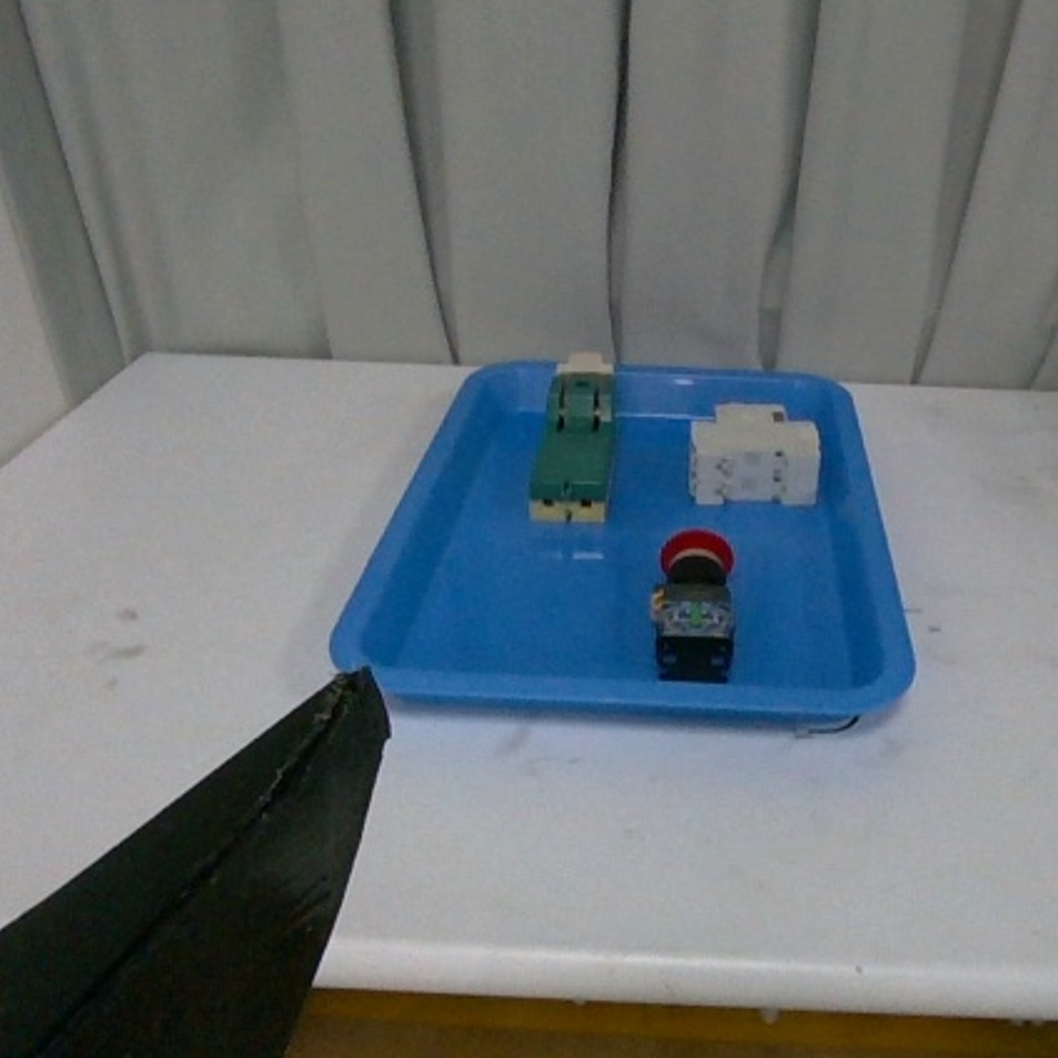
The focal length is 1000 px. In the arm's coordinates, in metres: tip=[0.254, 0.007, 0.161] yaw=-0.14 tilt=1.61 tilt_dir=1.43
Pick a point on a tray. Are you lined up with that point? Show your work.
Tray: at (482, 607)
Spot straight below the gripper: below the picture
Offset right in the picture ≈ -0.099 m
Offset up in the picture ≈ 0.340 m
Picture right, in the arm's axes = (cos(yaw), sin(yaw)) = (cos(-0.14), sin(-0.14)) = (0.990, -0.140)
Picture up, in the arm's axes = (-sin(yaw), cos(yaw)) = (0.140, 0.990)
Move = offset right × picture right + offset up × picture up = -0.099 × (0.990, -0.140) + 0.340 × (0.140, 0.990) = (-0.050, 0.350) m
New position = tip + move = (0.254, 0.007) + (-0.050, 0.350) = (0.204, 0.357) m
Distance to move = √((-0.050)² + 0.350²) = 0.354 m
Lined up (within 0.02 m)? 0.354 ≥ 0.02, so no
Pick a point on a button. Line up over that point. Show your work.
Button: at (694, 602)
Spot straight below the gripper: below the picture
Offset right in the picture ≈ 0.007 m
Offset up in the picture ≈ 0.304 m
Picture right, in the arm's axes = (cos(yaw), sin(yaw)) = (cos(-0.14), sin(-0.14)) = (0.990, -0.140)
Picture up, in the arm's axes = (-sin(yaw), cos(yaw)) = (0.140, 0.990)
Move = offset right × picture right + offset up × picture up = 0.007 × (0.990, -0.140) + 0.304 × (0.140, 0.990) = (0.049, 0.300) m
New position = tip + move = (0.254, 0.007) + (0.049, 0.300) = (0.303, 0.307) m
Distance to move = √(0.049² + 0.300²) = 0.304 m
Already lined up (within 0.02 m)? 0.304 ≥ 0.02, so no
